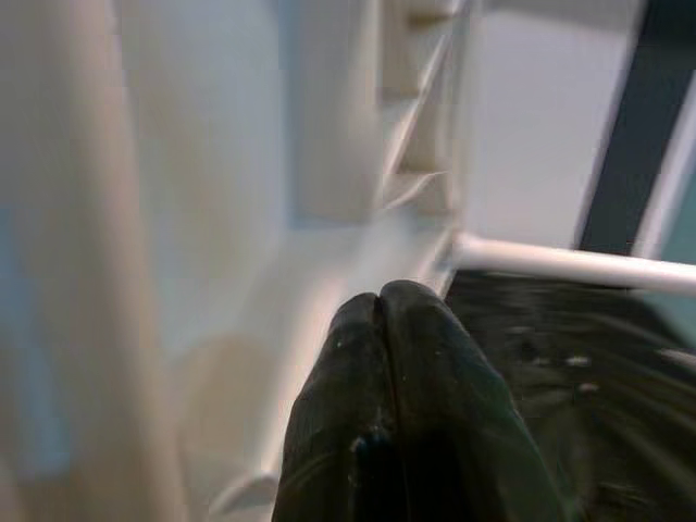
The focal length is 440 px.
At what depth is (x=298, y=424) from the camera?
6.2 cm

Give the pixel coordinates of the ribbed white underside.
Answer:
[359, 143]

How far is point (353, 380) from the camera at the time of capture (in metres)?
0.06

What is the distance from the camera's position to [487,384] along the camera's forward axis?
0.209 feet

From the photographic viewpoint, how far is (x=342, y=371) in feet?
0.21

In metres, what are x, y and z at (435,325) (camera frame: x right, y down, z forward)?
(0.014, 0.012, 0.073)

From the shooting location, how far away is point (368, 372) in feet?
0.20

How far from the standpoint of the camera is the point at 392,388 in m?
0.06

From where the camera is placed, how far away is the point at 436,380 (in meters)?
0.06

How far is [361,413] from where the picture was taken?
57 mm

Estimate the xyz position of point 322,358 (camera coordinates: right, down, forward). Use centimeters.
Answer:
(-0.5, 1.7, 7.2)
